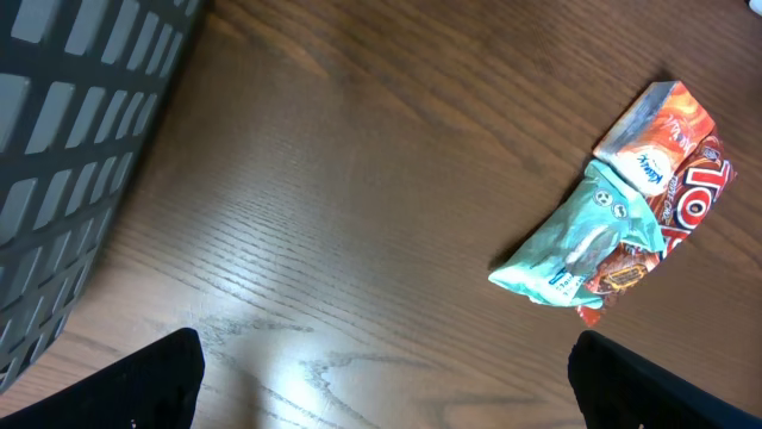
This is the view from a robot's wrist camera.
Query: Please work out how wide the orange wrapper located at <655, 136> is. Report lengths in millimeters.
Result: About 73 mm, judging by the image.
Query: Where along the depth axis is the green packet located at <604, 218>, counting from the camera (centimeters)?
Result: It's about 28.1 cm away.
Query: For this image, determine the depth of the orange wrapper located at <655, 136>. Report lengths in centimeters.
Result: I'd estimate 27.9 cm.
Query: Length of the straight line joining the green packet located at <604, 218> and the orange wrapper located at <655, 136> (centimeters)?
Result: ~7.0 cm
